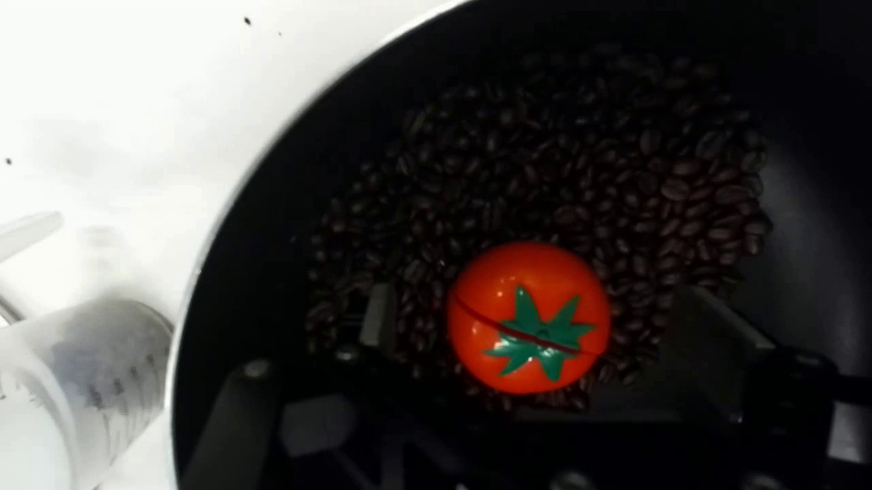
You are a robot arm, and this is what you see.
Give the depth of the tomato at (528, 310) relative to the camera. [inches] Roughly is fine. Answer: I'd say 7 inches.
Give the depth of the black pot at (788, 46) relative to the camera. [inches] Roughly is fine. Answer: I'd say 6 inches.
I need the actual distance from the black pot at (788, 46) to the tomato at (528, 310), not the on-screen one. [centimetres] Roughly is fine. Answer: About 11 centimetres.
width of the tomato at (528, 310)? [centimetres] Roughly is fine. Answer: I'd put it at 6 centimetres.
